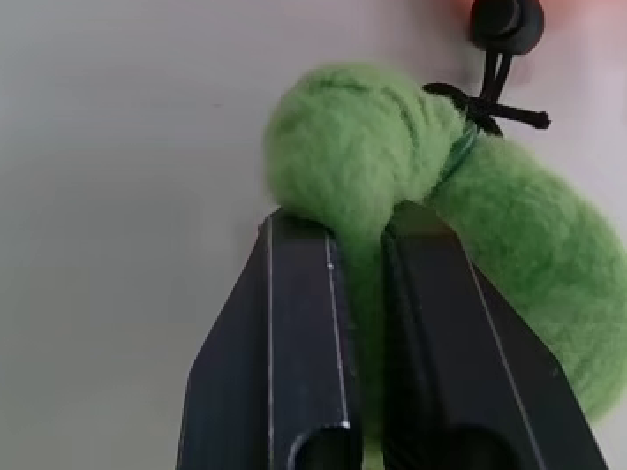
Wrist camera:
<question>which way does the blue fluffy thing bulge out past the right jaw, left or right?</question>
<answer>Right, but it's green, not blue.</answer>
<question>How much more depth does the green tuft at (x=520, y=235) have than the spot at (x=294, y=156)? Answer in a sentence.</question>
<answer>I'd say 25 mm.</answer>
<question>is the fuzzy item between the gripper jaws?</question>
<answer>Yes, part of it sits between the two jaws.</answer>
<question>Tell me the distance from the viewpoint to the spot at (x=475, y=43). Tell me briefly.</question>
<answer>Close to 161 mm.</answer>
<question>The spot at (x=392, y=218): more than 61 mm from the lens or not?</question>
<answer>yes</answer>
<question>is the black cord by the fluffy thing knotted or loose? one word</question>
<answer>Knotted</answer>
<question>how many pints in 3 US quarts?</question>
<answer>6 pints</answer>
